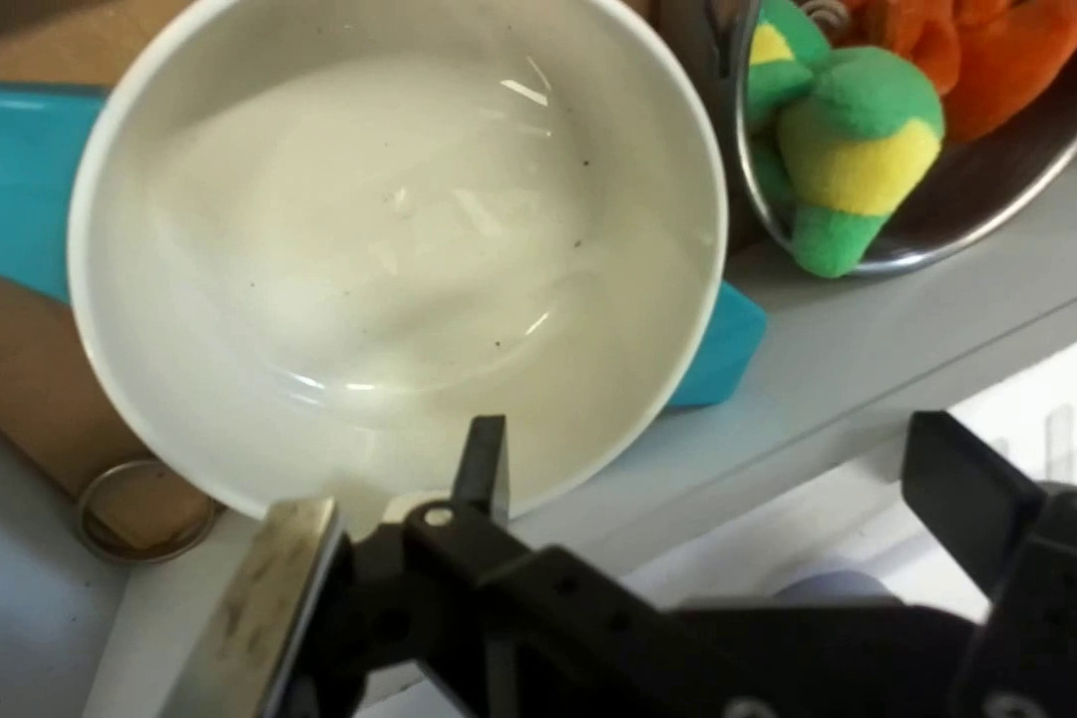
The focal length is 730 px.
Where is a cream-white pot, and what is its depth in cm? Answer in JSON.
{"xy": [400, 229], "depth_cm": 19.3}
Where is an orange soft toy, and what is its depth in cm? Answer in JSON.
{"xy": [1008, 75], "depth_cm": 18.8}
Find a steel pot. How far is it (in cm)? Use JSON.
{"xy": [997, 214], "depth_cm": 20.4}
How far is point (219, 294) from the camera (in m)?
0.174
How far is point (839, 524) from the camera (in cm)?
16.2
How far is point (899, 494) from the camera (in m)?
0.163
